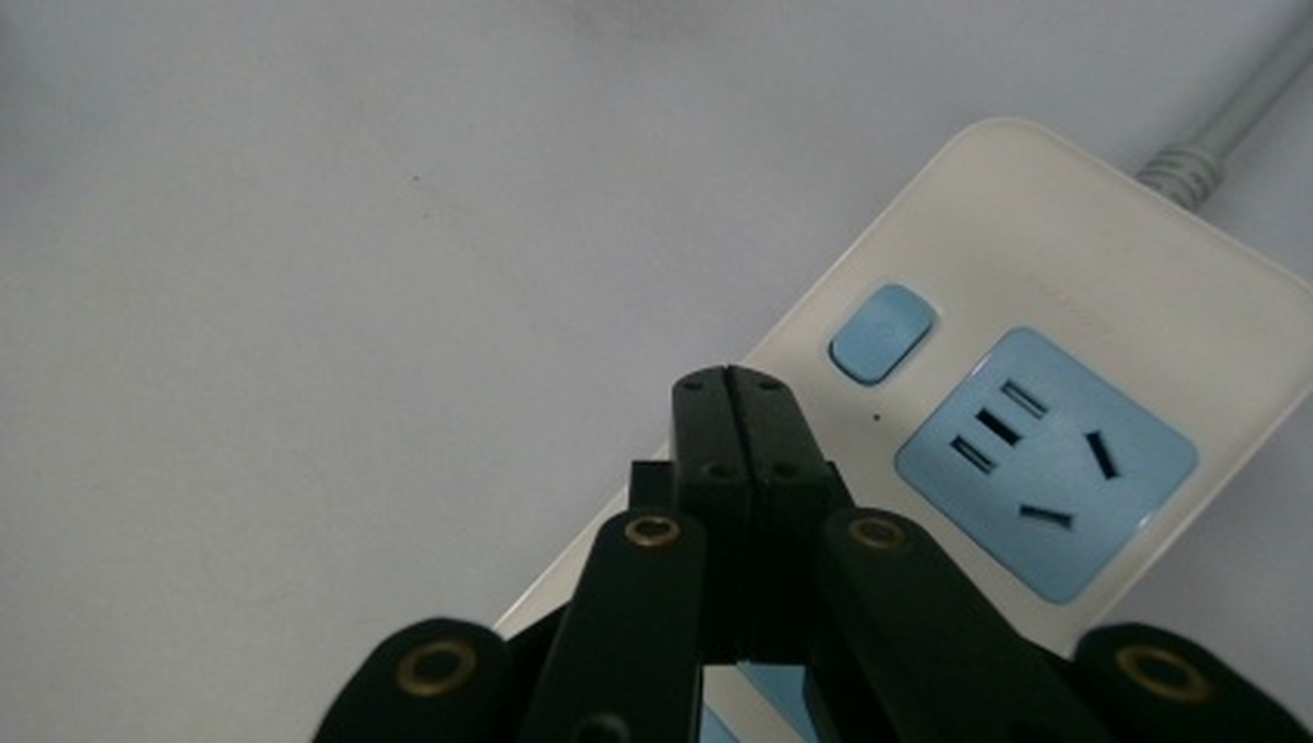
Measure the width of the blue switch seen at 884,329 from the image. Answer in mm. Just about 12 mm.
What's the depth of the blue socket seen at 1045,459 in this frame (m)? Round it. Estimated at 0.11 m.
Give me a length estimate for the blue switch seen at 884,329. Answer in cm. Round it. It's 2 cm long.
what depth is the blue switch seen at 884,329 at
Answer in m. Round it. Estimated at 0.12 m.
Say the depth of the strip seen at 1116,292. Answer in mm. I'd estimate 113 mm.
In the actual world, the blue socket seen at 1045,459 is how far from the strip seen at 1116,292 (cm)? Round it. My estimate is 3 cm.
